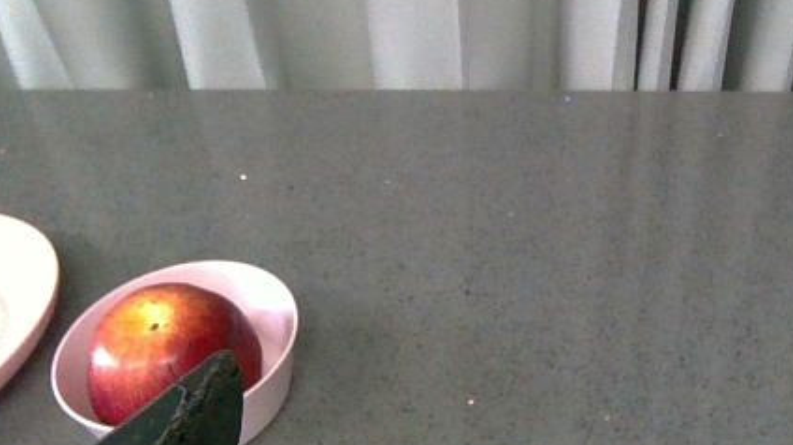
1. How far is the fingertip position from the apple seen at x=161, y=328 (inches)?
11.4
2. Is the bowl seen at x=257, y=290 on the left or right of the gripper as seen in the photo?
left
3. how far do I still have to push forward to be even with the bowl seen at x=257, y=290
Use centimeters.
26.0
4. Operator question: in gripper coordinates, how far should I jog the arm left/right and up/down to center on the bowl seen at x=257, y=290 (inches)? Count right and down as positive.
(-5.4, 7.1)
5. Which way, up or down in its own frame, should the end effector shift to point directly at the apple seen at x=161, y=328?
down
